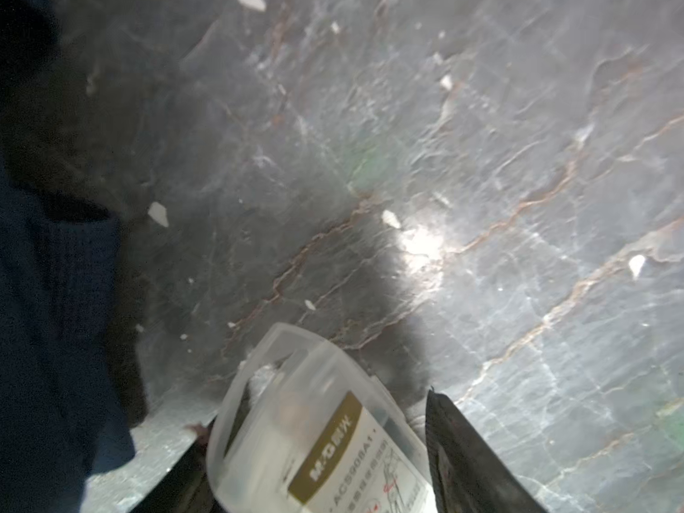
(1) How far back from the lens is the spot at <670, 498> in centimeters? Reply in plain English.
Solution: That's 13.0 cm.
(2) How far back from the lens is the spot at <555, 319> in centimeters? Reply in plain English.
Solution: That's 9.5 cm.
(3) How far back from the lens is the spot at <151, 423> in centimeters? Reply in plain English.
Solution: That's 9.4 cm.
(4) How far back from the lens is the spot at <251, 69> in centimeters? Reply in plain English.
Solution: That's 6.6 cm.
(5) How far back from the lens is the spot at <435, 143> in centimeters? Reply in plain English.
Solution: That's 7.5 cm.
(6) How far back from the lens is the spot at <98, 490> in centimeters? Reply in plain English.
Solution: That's 10.2 cm.
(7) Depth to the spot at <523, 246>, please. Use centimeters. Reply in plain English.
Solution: Looks like 8.6 cm.
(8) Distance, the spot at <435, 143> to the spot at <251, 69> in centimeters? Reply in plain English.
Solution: Around 4.6 cm, point to point.
